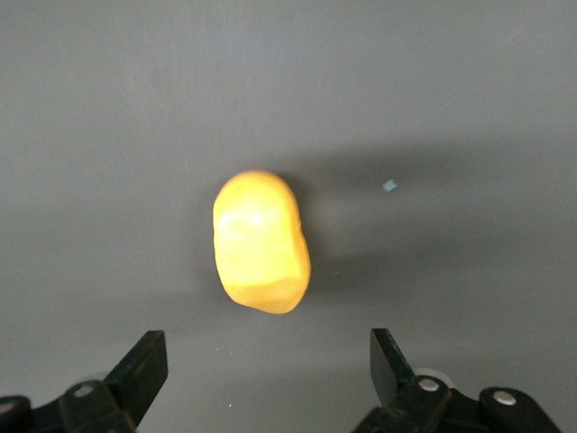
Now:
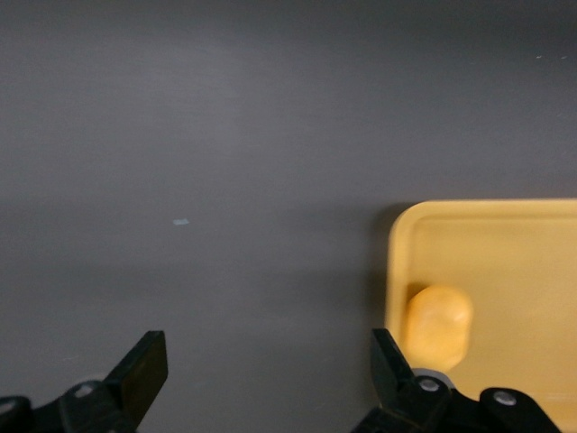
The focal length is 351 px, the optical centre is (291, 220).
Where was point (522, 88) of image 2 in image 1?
out of view
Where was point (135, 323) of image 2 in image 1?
[323, 349]
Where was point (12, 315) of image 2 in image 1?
hidden
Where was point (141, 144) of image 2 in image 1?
[323, 61]
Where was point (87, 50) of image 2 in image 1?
out of view
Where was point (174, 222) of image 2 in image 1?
[383, 186]
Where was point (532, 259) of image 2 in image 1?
out of view
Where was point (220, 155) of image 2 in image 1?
[461, 58]
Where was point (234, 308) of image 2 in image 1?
[478, 304]
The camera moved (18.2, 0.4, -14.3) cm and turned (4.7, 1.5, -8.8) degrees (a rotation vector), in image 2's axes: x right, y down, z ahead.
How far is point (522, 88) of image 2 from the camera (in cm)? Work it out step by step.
In image 1: out of view, so can't triangulate
Depth ≈ 33.5 cm
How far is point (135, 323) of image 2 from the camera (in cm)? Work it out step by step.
In image 1: (323, 349)
Lens distortion: small
Without the rotation = (323, 349) rotated by (-4.7, -1.5, 8.8) degrees = (292, 385)
Disparity in x = 292 − 135 = 157 px
Pixels from centre = 292 − 291 = 1 px
Depth = (focal length × move right − pixels from centre × move ahead) / disparity = (351 × 18.2 − 1 × (-14.3)) / 157 = (6388.2 − (-14.3)) / 157 = 6402.5 / 157 = 40.8 cm
